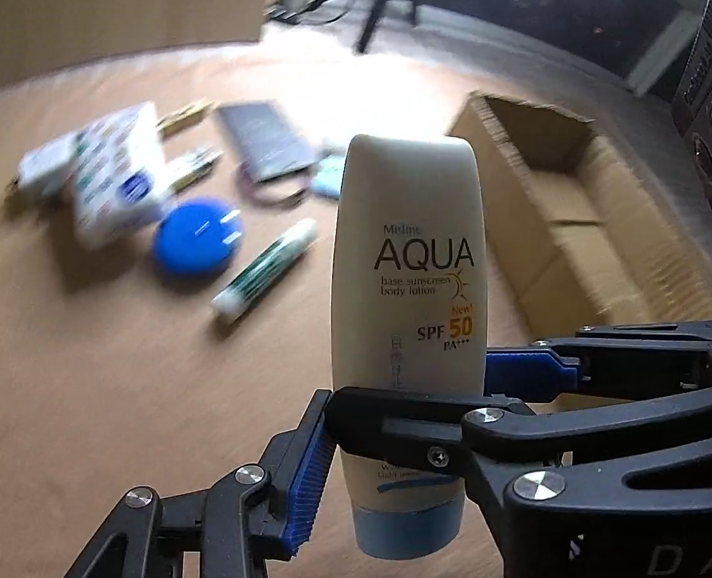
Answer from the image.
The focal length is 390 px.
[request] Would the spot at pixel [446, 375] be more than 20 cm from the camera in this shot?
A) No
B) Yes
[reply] A) No
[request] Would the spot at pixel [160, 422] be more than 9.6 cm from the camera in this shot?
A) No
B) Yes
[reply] B) Yes
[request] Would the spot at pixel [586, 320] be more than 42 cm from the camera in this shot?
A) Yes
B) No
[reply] B) No
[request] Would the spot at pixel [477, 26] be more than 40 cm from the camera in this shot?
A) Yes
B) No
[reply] A) Yes
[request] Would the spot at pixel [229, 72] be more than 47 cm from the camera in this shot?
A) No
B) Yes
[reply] A) No
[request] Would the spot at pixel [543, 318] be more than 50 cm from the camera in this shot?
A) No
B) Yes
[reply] A) No
